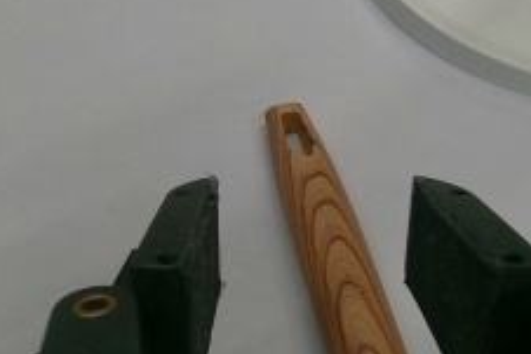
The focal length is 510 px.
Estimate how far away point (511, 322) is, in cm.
7.2
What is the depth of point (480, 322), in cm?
7.4
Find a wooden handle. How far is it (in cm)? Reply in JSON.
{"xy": [363, 336], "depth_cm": 14.0}
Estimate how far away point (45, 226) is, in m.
0.178
